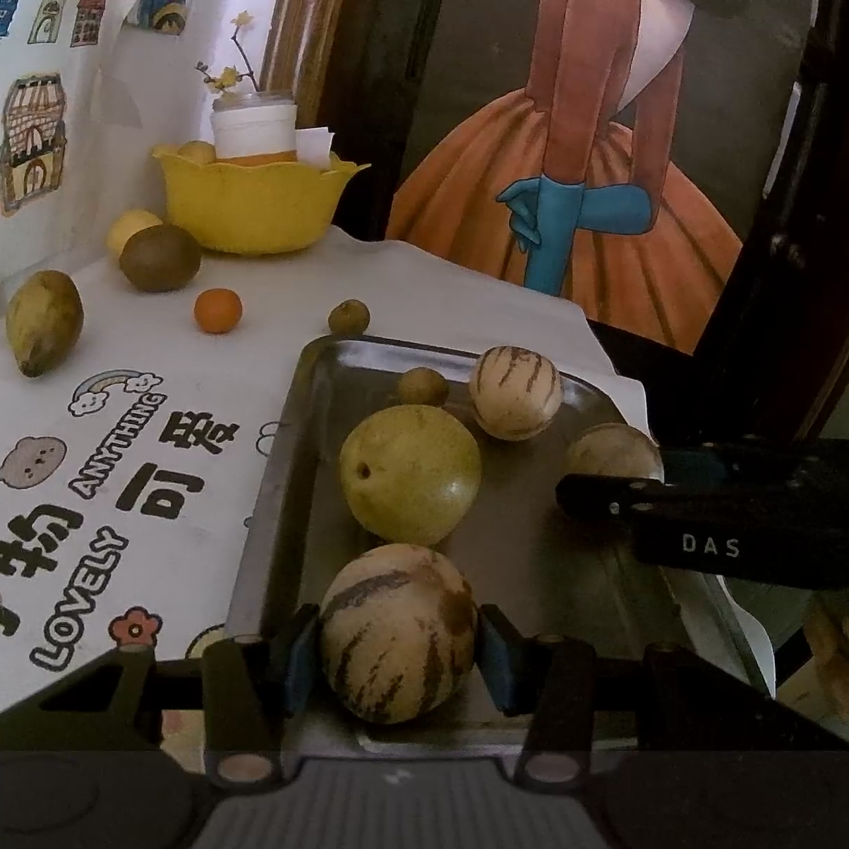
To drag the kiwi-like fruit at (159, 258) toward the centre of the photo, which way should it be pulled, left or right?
right

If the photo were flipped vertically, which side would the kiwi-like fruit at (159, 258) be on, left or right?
left

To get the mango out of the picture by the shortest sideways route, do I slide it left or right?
left

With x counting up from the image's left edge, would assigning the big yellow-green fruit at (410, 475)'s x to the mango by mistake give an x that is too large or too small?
too large

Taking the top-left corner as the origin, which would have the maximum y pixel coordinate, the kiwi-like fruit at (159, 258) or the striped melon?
the striped melon

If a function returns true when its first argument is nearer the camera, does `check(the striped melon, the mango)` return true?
yes

